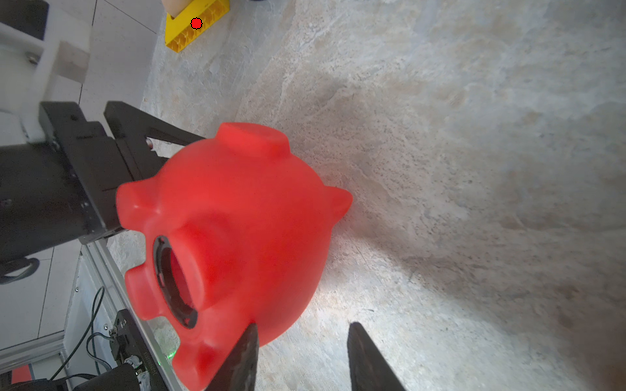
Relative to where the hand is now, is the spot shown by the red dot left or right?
left
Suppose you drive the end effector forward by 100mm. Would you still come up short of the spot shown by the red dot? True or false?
true
